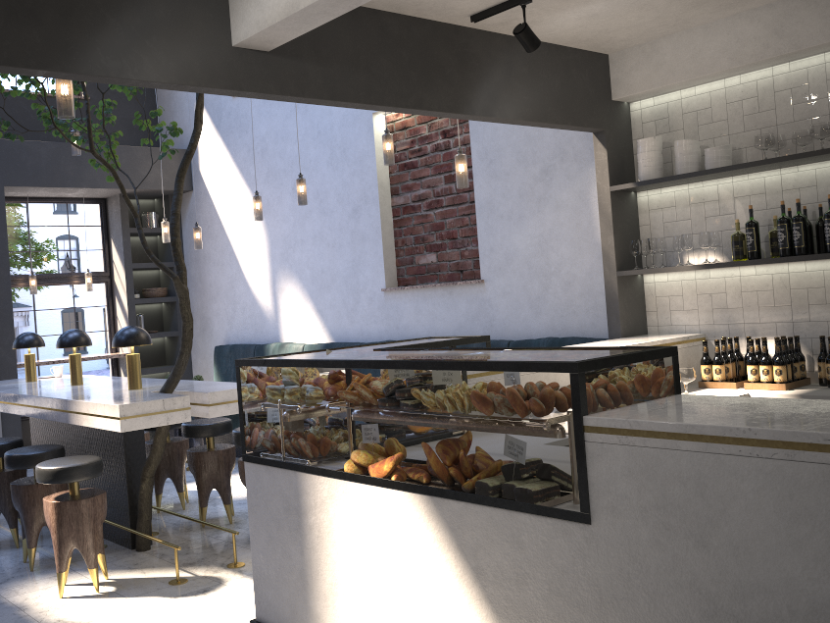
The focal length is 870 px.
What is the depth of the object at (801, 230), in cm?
484.6
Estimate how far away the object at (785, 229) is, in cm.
491.2
